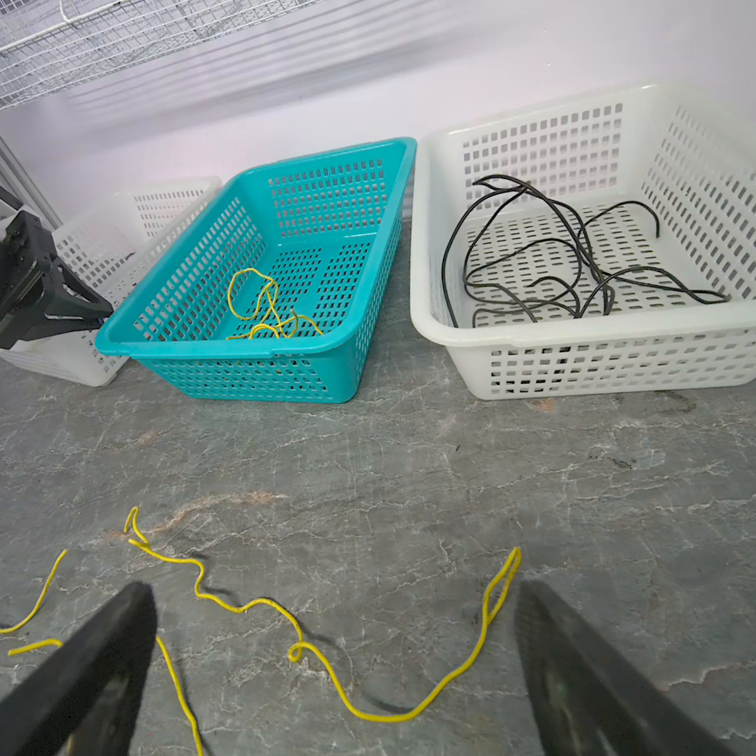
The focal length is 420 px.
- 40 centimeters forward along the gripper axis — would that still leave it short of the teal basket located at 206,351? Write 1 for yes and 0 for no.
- 0
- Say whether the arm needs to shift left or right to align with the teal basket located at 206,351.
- Left for the teal basket located at 206,351.
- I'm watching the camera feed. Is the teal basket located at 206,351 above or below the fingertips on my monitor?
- The teal basket located at 206,351 appears above the fingertips in the picture.
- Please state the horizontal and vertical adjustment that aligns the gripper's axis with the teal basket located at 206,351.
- You'd move 9.5 centimeters left and 5.3 centimeters down.
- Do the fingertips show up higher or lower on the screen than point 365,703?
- In the image, the fingertips appear higher than point 365,703.
